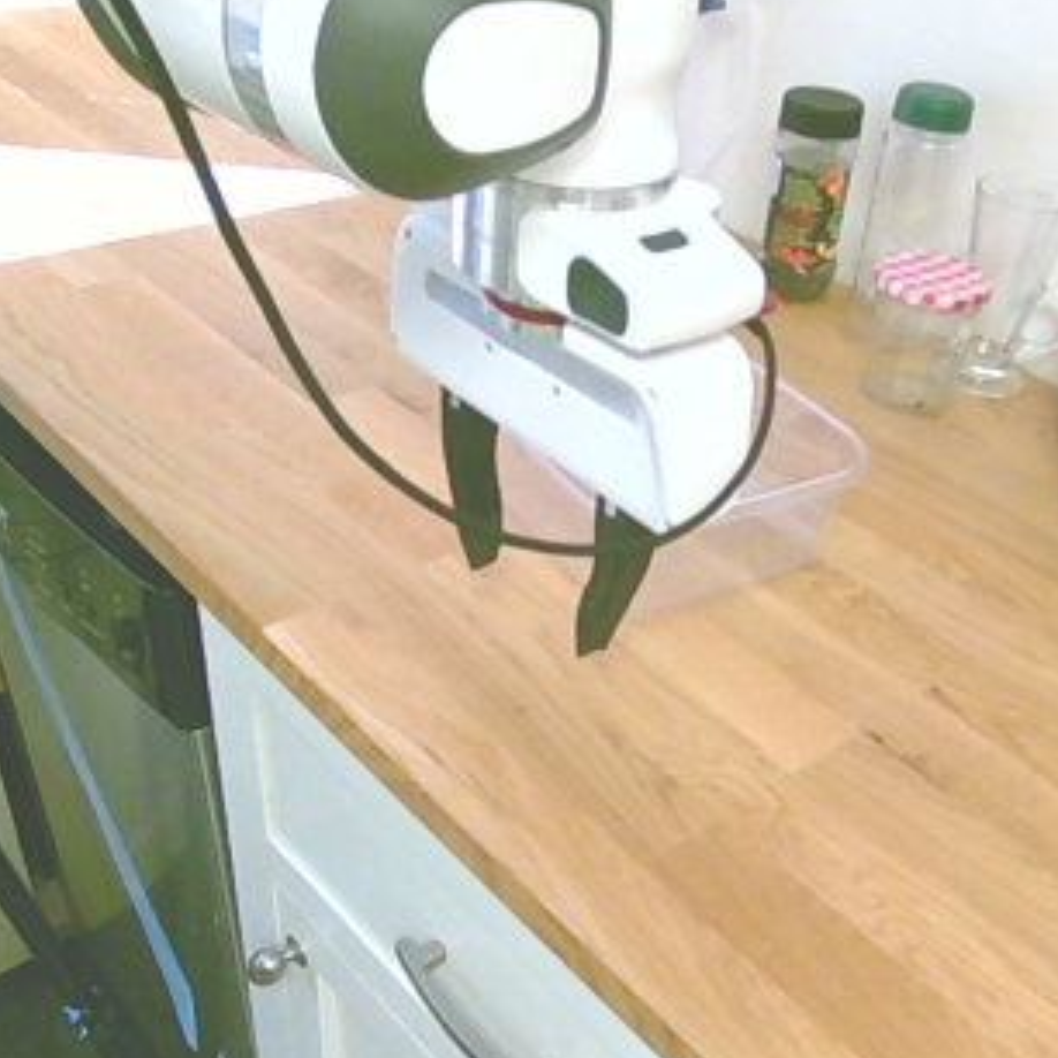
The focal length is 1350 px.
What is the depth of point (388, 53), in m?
0.388
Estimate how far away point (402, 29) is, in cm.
38.6
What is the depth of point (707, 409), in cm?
51.0
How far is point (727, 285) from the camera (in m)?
0.501
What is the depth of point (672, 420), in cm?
50.2
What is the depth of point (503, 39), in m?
0.404
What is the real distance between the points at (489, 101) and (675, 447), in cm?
14.6
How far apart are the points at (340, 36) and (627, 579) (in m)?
0.272
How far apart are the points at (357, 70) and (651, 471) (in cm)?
19.0
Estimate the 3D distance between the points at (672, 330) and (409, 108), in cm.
12.7
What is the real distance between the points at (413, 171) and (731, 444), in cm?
16.8
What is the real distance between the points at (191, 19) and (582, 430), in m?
0.205
